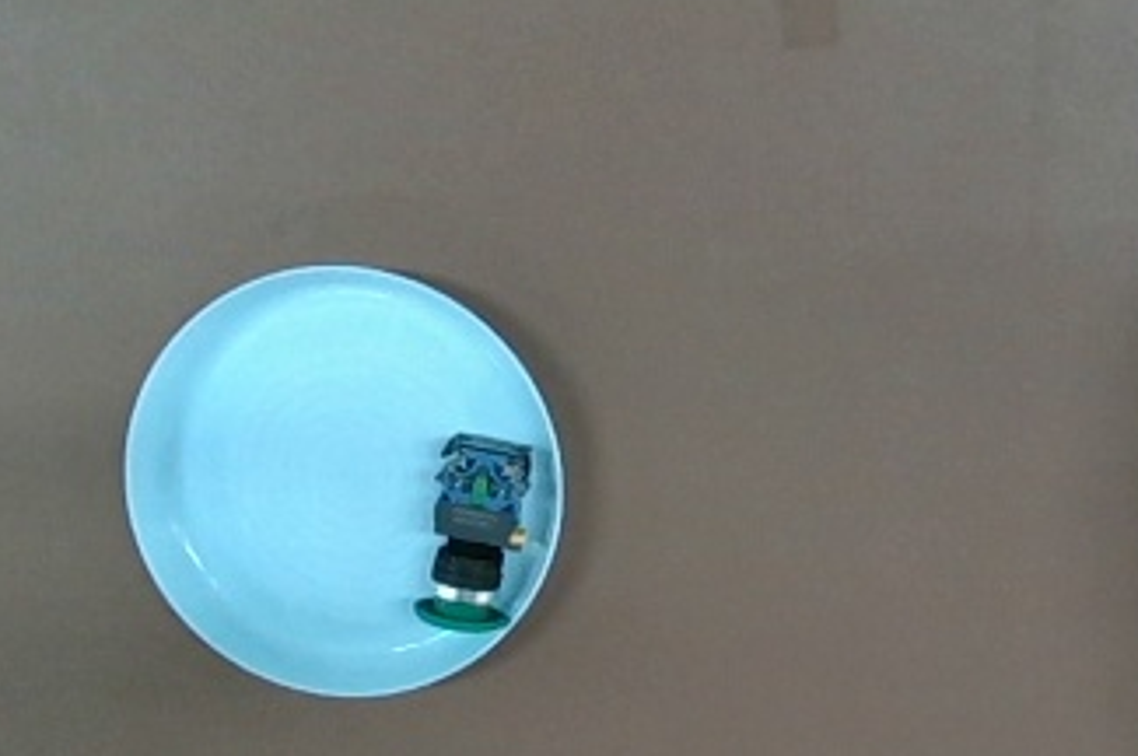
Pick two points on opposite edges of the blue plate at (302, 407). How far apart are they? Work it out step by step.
True size ≈ 18.2 cm
Edges: (344, 267), (344, 694)
Apparent size = 694 - 267 = 427 px
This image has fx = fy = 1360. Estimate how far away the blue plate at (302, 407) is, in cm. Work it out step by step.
Depth = focal length × true size / apparent size = 1360 × 18.2 / 427 = 58.0 cm
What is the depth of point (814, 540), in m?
0.582
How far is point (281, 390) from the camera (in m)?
0.574
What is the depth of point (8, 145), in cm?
56.4
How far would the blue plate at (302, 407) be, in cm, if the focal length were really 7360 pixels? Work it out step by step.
Depth = focal length × true size / apparent size = 7360 × 18.2 / 427 = 313.7 cm
